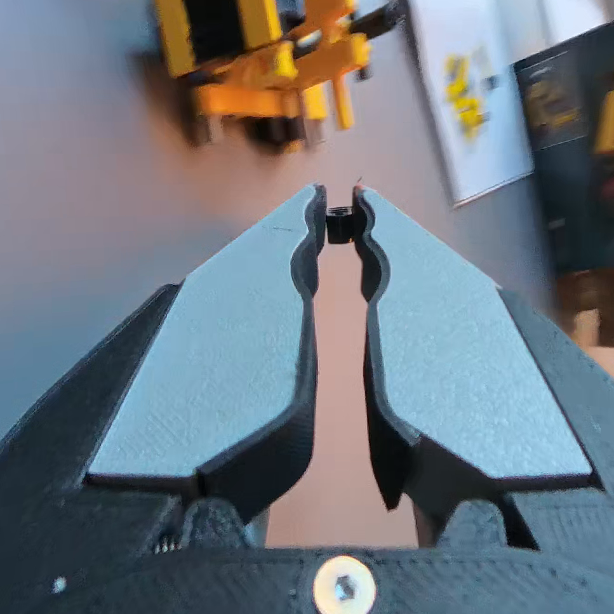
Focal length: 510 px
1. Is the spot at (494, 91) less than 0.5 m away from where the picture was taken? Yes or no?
Yes.
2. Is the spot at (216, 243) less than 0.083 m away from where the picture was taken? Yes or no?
No.
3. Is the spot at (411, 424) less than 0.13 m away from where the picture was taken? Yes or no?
Yes.
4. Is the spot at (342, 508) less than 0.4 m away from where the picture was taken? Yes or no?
Yes.
